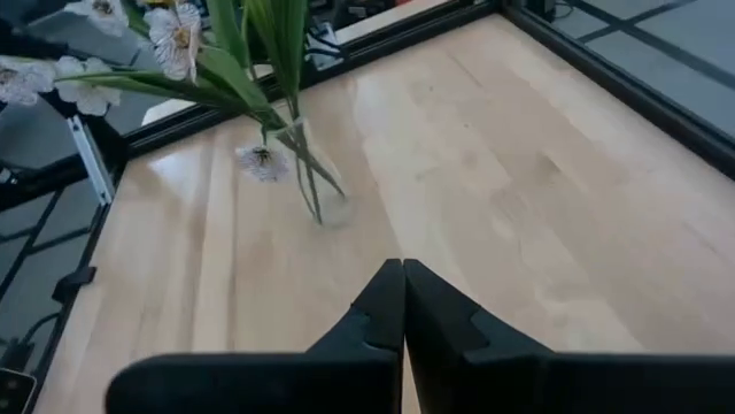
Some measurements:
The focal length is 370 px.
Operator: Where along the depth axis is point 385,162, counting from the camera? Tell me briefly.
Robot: Roughly 480 mm.
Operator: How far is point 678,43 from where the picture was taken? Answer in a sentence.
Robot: I'd say 1787 mm.
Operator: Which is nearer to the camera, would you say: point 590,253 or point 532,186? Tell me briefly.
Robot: point 590,253
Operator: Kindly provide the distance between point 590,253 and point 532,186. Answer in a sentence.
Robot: It's about 93 mm.
